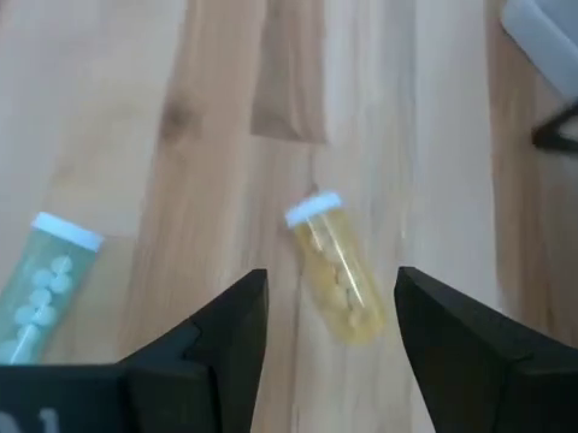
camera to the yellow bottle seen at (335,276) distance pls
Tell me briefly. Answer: It's 7.3 in away.
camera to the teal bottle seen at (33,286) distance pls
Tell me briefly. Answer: It's 6.1 in away.
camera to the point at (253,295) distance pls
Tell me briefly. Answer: It's 3.4 in away.
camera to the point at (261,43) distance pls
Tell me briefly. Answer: It's 8.4 in away.
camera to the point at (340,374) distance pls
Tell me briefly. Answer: It's 6.8 in away.
